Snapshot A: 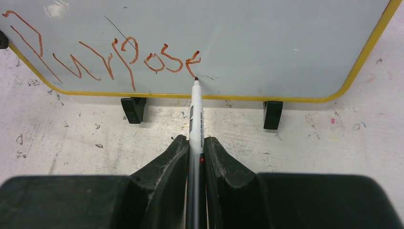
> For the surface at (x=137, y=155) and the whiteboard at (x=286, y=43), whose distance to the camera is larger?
The surface at (x=137, y=155).
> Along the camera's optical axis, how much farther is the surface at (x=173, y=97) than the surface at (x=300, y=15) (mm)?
87 mm.
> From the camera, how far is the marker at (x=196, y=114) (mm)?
147 mm.
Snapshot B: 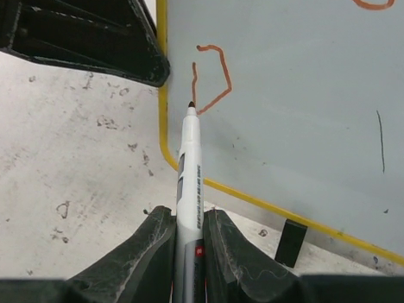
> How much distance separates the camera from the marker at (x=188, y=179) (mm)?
143 mm.
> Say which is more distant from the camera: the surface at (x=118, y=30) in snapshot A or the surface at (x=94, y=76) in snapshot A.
The surface at (x=94, y=76) in snapshot A.
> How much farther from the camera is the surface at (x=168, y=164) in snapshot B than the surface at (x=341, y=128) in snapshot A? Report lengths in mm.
100 mm.
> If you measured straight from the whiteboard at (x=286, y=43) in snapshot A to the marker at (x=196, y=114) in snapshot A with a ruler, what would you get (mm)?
78 mm.
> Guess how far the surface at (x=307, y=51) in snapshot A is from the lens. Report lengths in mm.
141 mm.
